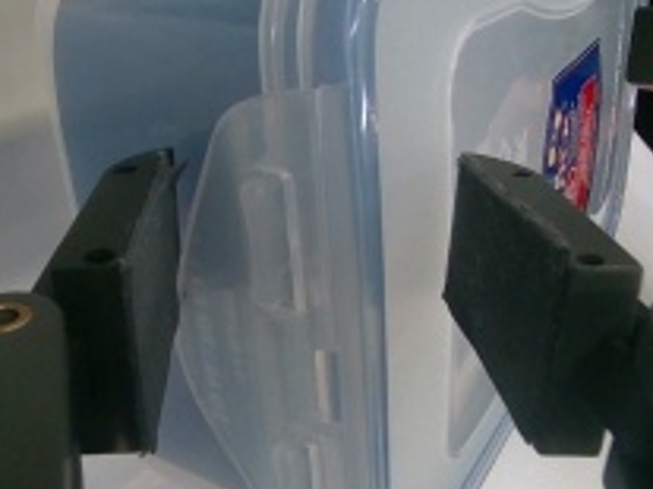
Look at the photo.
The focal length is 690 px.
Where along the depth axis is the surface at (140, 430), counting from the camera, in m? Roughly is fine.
0.08 metres
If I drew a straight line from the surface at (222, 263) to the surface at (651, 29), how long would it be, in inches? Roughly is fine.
7 inches
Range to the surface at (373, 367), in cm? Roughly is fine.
10 centimetres
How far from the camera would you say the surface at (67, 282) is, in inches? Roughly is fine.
3 inches
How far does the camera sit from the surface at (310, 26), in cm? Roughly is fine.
9 centimetres
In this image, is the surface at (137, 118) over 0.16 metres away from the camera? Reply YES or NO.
NO
